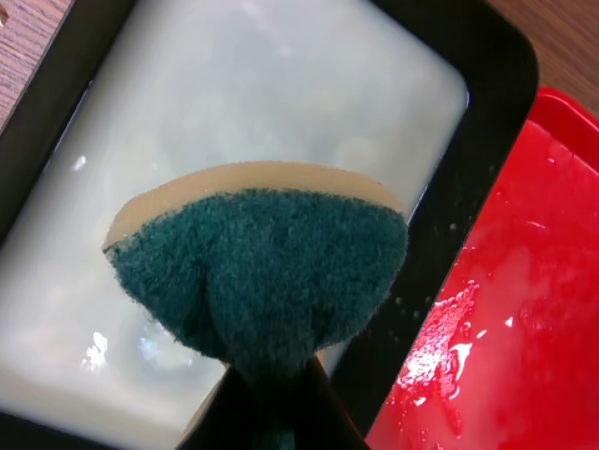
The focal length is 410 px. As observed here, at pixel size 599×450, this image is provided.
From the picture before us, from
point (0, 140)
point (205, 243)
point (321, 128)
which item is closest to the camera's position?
point (205, 243)

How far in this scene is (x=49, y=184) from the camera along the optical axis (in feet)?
0.557

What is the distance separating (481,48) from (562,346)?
0.198 m

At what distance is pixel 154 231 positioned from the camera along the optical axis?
7.0 cm

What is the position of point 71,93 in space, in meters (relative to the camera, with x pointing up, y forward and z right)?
(0.054, 0.161, -0.094)

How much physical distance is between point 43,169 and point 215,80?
0.282ft

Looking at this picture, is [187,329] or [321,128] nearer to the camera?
[187,329]

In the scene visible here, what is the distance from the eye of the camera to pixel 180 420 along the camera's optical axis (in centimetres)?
19.8

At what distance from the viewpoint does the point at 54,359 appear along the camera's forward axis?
17.7 cm

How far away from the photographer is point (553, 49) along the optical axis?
0.250 meters

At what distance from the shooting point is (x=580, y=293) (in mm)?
273

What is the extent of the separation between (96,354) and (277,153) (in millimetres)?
128

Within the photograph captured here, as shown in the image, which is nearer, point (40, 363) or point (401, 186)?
point (40, 363)

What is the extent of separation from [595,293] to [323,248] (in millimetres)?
281

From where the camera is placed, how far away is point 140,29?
0.176 metres

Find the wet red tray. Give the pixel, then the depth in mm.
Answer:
(553,288), 265 mm

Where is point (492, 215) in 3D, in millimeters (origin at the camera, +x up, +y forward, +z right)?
(6, 245, 114)

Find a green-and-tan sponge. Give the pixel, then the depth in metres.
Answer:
(257, 270), 0.073 metres

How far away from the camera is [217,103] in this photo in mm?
190
